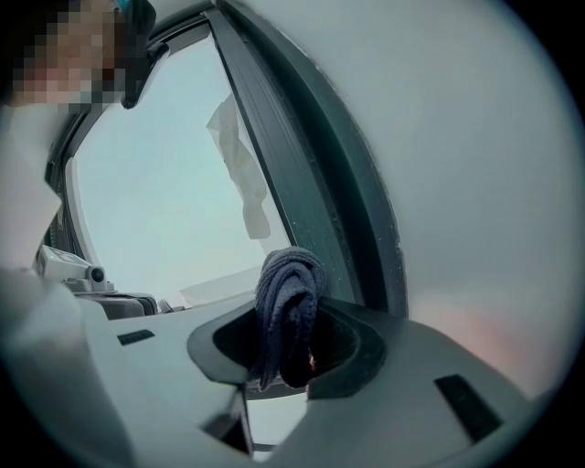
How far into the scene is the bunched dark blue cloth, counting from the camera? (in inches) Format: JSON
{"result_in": 3.0}

